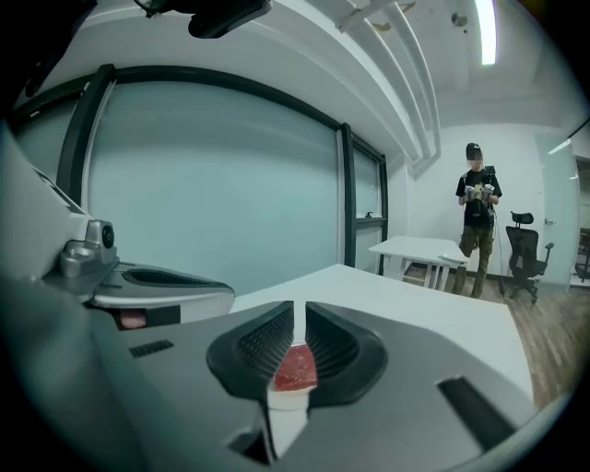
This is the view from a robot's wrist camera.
[request] Please report the distance between the lens and the surface at (174, 166). No need to be exact. Reply in plain English.
[reply] Seen from the camera, the surface at (174, 166) lies at a depth of 0.46 metres.
[request] For this image, determine the depth of the surface at (367, 296). No need to be exact. Reply in plain English.
[reply] Looking through the camera, the surface at (367, 296) is about 0.34 metres away.
[request] Find the distance between the surface at (245, 176) and the camera. No need to be exact. Reply in plain English.
[reply] The surface at (245, 176) sits 0.67 metres from the camera.
